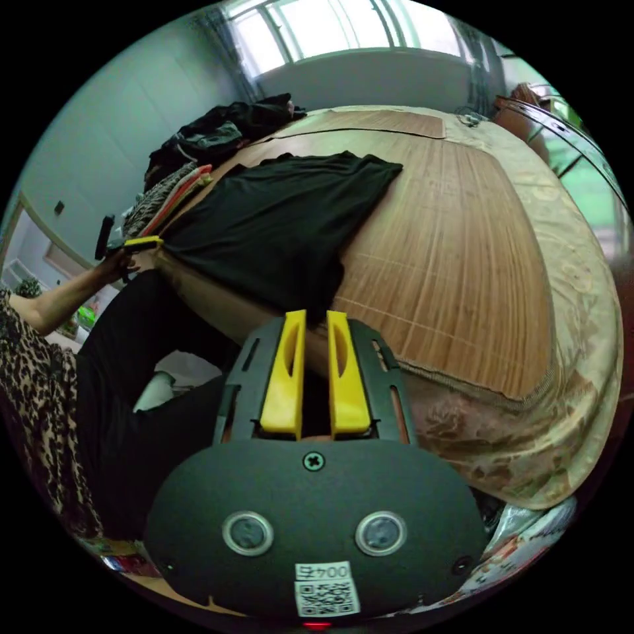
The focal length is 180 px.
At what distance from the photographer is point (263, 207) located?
1.024ft

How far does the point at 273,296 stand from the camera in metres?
0.220

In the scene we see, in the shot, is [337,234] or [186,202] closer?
[337,234]

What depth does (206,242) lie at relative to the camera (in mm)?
315

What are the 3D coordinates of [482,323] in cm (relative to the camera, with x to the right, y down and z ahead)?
(16.6, 0.2, 14.3)

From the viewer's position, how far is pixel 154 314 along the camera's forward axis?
0.385 m

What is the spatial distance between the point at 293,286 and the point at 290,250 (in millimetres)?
62

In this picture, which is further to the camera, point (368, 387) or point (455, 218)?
point (455, 218)

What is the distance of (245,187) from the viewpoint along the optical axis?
0.384 metres

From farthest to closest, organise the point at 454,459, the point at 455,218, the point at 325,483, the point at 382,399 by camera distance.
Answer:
the point at 455,218
the point at 454,459
the point at 382,399
the point at 325,483

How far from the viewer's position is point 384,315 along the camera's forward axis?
0.589 feet

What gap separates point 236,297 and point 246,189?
32.9 cm

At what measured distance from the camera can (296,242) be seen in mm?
245

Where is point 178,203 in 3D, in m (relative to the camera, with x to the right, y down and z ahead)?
(-0.544, -0.460, 0.503)

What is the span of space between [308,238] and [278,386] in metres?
0.223

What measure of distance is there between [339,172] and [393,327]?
1.152 feet

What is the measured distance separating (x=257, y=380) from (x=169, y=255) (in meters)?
0.499

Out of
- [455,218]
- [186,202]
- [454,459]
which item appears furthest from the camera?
[186,202]

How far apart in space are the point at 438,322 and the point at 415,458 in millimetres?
151

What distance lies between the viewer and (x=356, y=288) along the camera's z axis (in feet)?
0.660

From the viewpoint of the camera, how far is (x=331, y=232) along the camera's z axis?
0.777 ft

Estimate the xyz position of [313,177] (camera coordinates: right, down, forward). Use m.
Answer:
(-0.011, -0.311, 0.325)
